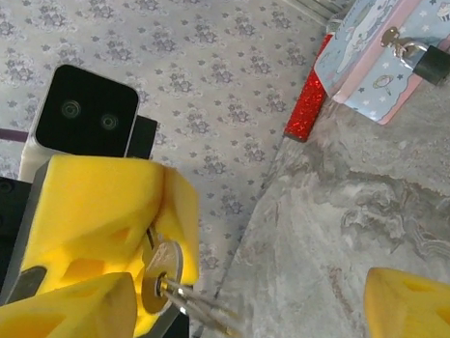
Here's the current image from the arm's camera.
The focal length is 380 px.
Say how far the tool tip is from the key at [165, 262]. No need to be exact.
Close to 2 centimeters.
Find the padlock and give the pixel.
[431, 64]
